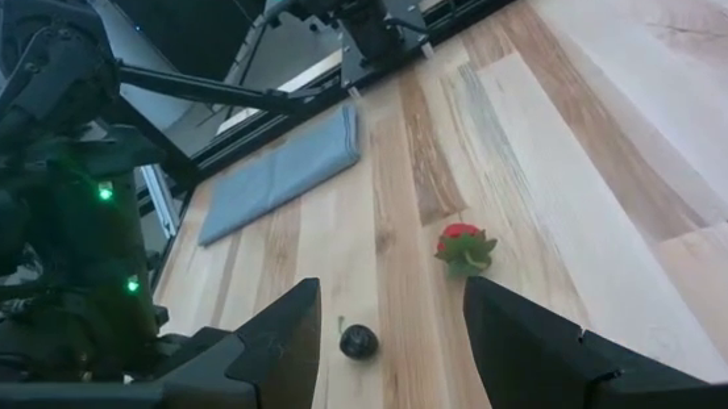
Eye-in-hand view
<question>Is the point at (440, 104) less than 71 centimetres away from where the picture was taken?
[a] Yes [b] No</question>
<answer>[a] Yes</answer>
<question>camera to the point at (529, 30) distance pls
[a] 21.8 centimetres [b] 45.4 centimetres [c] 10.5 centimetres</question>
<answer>[b] 45.4 centimetres</answer>
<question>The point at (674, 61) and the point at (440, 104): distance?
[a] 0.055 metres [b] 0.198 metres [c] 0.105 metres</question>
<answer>[b] 0.198 metres</answer>
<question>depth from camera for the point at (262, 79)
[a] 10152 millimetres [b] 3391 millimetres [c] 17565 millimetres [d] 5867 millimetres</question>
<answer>[b] 3391 millimetres</answer>
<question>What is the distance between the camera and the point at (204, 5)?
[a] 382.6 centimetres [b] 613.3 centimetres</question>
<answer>[a] 382.6 centimetres</answer>
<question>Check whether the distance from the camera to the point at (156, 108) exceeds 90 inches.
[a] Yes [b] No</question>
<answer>[a] Yes</answer>
